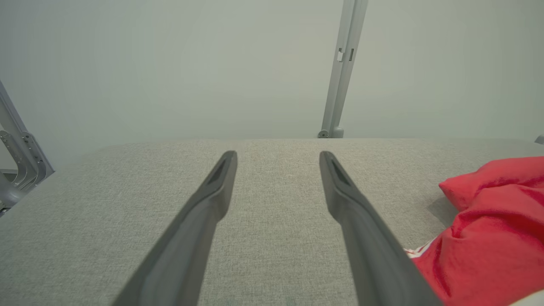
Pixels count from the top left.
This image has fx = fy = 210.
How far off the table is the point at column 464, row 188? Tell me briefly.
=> The point at column 464, row 188 is 4.5 cm above the table.
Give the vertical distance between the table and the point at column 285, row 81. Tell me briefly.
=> Relative to the table, the height of the point at column 285, row 81 is 3.5 cm.
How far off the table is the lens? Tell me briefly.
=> The camera is 18.9 cm above the table.
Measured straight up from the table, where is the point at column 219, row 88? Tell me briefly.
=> Relative to the table, the height of the point at column 219, row 88 is 1.7 cm.
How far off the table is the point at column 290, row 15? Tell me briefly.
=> Relative to the table, the height of the point at column 290, row 15 is 20.7 cm.
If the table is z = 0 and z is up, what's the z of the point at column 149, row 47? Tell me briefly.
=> Relative to the table, the height of the point at column 149, row 47 is 13.0 cm.
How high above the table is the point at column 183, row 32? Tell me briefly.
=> Measured up from the table, the point at column 183, row 32 is at 16.5 cm.
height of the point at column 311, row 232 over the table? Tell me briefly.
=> The point at column 311, row 232 is 0.0 cm above the table.
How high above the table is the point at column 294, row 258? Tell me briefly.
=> Relative to the table, the height of the point at column 294, row 258 is 0.0 cm.
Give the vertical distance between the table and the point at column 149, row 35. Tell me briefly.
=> The point at column 149, row 35 is 16.1 cm above the table.
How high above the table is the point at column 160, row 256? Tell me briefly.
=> The point at column 160, row 256 is 13.3 cm above the table.
